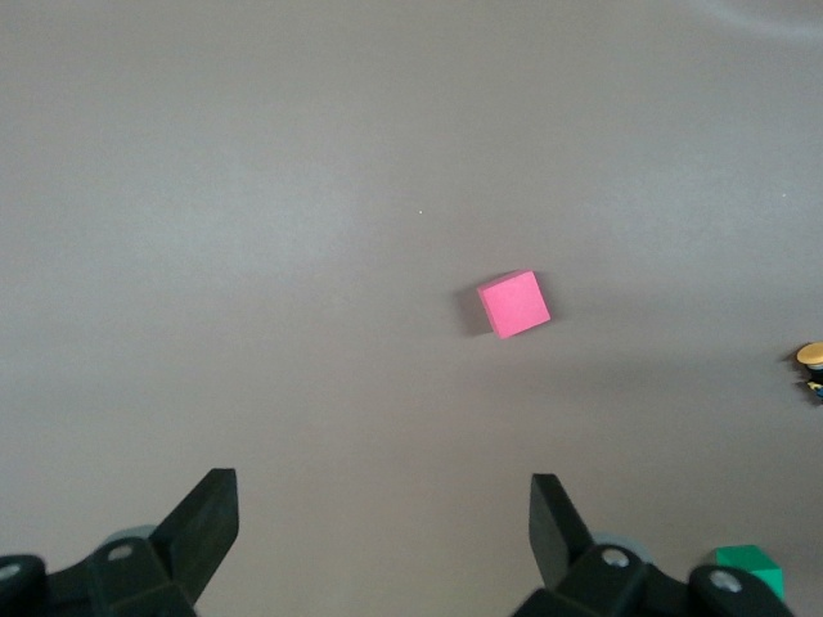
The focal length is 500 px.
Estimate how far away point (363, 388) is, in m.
0.628
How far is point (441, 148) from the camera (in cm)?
59.3
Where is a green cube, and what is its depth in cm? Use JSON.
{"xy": [747, 558], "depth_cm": 61.6}
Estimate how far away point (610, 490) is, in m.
0.635
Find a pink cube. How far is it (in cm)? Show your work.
Pixel: (512, 298)
Opposite edges: (504, 277), (524, 330)
Size in pixels = √((524 - 504)² + (330 - 277)²) = 57 px
True size ≈ 6.3 cm
Distance from the camera = focal length × true size / size in pixels = 500 × 6.3 / 57 = 55.3 cm
